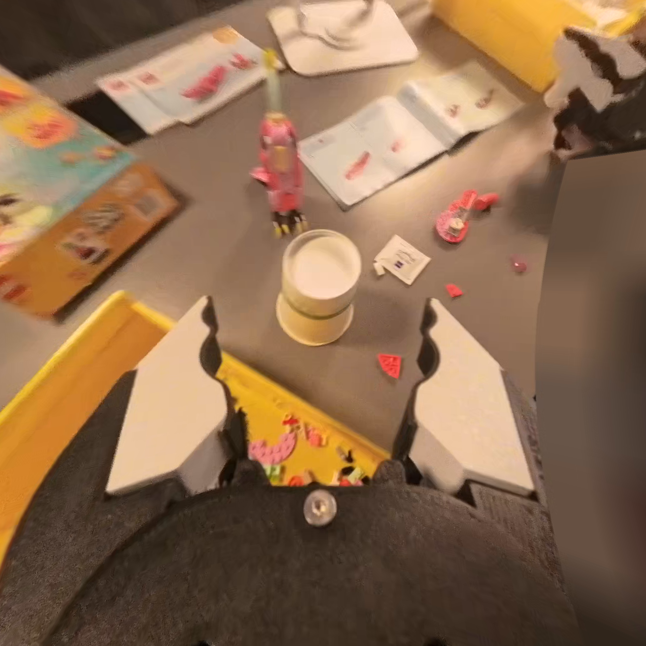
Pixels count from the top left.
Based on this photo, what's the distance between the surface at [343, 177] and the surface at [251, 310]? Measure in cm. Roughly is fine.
23 cm
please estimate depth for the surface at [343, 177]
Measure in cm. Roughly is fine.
38 cm
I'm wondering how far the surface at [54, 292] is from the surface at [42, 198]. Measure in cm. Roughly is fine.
9 cm
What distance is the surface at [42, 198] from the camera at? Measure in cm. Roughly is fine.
26 cm
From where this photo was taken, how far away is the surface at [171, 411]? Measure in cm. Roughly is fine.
7 cm
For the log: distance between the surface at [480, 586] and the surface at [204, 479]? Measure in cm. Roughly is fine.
6 cm
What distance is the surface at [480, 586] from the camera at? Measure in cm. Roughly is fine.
4 cm
